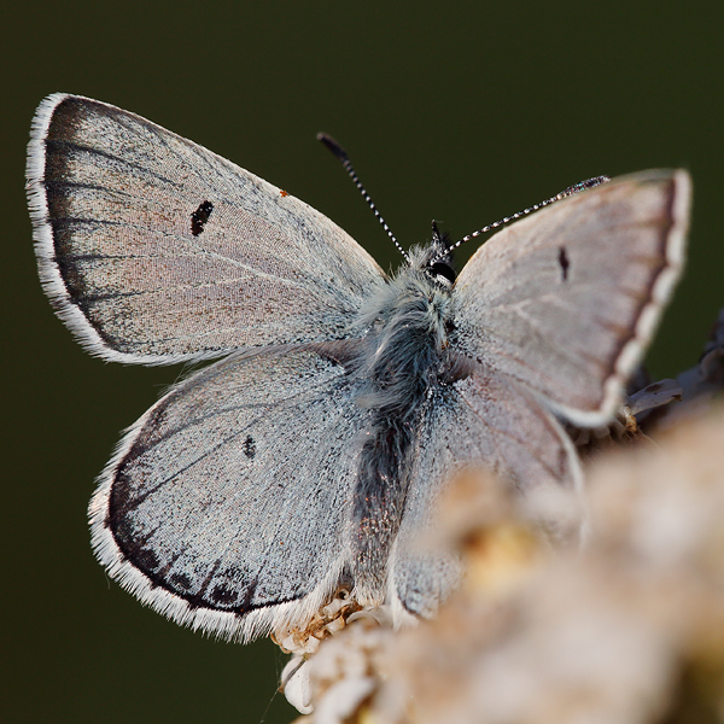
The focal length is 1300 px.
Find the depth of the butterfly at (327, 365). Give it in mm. Roughly 47 millimetres.
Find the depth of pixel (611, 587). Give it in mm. Roughly 27 millimetres.
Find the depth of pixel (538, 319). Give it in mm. Roughly 39 millimetres.
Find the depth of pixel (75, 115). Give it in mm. Roughly 48 millimetres.
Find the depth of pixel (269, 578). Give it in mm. Roughly 43 millimetres.
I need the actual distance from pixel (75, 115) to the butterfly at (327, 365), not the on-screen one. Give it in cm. It comes to 1.3 centimetres.
